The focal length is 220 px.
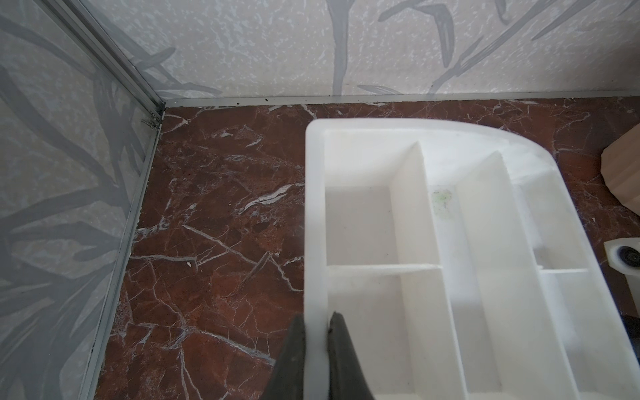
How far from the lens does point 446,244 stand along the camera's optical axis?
0.158 metres

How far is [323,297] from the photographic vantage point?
8.9 centimetres

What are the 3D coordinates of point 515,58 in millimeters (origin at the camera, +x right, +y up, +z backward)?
(371, 248, -422)

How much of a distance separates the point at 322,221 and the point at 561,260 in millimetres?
164

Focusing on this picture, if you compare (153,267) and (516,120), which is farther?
(516,120)

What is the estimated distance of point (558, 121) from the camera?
0.442 m

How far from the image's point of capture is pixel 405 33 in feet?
1.241

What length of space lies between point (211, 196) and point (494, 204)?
1.271 ft

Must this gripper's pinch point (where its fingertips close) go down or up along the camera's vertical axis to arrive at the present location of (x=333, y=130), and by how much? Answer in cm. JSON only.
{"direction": "up", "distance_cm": 8.8}

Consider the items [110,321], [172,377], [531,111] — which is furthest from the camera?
[531,111]

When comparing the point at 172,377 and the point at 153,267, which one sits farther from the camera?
the point at 153,267

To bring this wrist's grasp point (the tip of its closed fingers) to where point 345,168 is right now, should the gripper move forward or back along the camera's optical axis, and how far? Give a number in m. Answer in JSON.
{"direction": "forward", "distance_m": 0.058}

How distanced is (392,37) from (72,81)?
0.507 m

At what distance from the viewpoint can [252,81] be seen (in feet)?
1.485

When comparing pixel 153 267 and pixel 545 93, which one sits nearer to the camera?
pixel 153 267

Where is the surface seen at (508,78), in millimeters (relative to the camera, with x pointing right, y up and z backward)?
(390, 232, -460)

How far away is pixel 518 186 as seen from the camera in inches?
6.58

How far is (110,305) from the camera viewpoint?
37.0 cm

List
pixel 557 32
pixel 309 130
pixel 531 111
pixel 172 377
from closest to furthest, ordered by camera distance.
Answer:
pixel 309 130 < pixel 172 377 < pixel 557 32 < pixel 531 111

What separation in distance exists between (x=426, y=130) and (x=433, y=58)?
384mm

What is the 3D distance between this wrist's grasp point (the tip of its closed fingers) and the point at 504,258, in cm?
12.4

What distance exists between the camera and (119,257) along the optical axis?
398 millimetres

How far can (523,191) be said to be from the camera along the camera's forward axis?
0.539 feet

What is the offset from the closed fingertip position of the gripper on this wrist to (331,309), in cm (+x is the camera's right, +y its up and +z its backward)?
(0.8, -1.4, -4.4)

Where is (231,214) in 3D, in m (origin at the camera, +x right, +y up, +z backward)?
(-0.147, -0.025, -0.379)

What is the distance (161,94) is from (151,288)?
1.202ft

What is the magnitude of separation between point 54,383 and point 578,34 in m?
0.962
